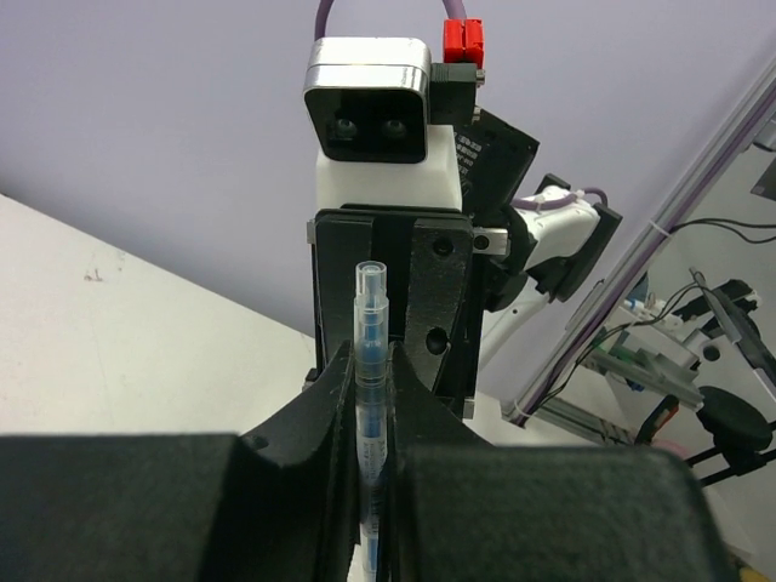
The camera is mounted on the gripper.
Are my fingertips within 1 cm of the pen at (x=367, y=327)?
No.
